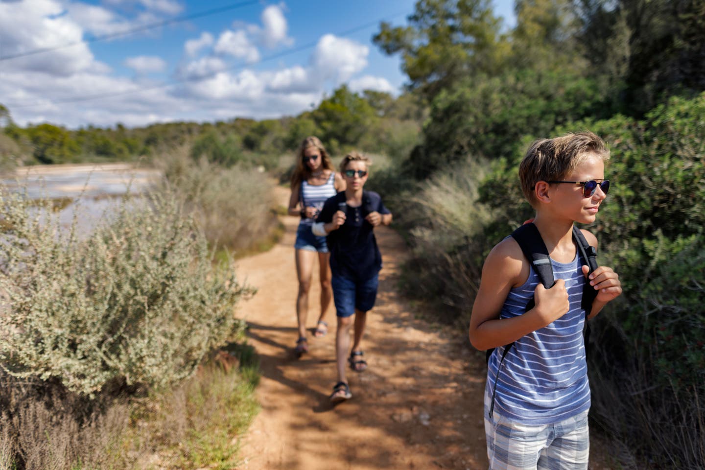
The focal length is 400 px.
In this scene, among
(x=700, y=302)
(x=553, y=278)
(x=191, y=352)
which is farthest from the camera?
(x=191, y=352)

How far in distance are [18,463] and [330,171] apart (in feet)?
10.1

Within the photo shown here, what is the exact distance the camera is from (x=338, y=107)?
24.1 m

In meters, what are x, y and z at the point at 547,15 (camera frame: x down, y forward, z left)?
(-8.72, 15.73, -7.75)

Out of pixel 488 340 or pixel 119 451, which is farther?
pixel 119 451

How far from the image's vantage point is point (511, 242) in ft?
4.63

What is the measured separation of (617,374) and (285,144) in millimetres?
25677

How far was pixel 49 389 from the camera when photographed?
2.41m

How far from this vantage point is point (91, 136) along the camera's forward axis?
138 feet

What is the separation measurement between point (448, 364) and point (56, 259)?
10.5 feet

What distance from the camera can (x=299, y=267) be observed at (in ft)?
12.3

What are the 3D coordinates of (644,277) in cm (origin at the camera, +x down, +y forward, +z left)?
(30, 277, -204)

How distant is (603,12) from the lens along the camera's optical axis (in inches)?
321

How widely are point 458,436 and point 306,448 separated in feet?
3.46

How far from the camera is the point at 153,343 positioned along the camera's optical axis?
98.4 inches

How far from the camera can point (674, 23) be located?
603cm

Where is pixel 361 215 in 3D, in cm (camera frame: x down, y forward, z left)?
(-15, 305, -7)

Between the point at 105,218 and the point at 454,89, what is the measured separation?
11453mm

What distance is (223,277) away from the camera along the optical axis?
3.41 meters

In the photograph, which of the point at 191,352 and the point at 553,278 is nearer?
the point at 553,278

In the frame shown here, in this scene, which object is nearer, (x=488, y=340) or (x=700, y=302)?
(x=488, y=340)

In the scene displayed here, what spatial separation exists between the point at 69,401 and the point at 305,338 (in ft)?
6.56

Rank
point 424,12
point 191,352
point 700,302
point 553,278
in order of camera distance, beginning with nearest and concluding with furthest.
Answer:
point 553,278 → point 700,302 → point 191,352 → point 424,12
